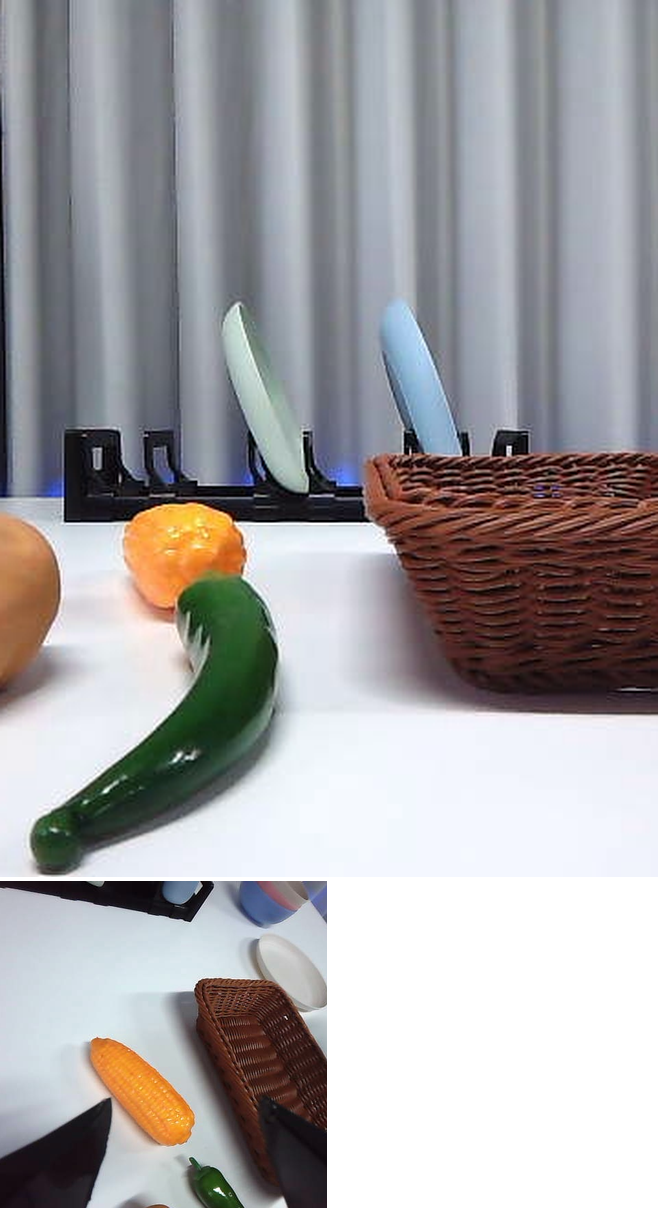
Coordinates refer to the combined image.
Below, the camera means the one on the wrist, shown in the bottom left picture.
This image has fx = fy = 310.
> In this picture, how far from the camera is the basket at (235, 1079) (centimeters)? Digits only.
34.0
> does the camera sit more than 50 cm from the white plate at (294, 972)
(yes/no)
yes
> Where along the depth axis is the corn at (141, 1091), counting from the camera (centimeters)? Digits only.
29.8
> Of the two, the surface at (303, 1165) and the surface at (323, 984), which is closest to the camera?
surface at (303, 1165)
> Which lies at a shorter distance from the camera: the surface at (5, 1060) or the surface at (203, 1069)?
surface at (5, 1060)
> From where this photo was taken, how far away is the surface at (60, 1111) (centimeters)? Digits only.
30.2
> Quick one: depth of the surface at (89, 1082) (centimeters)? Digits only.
33.0
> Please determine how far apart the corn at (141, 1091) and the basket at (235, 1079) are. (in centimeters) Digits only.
11.0
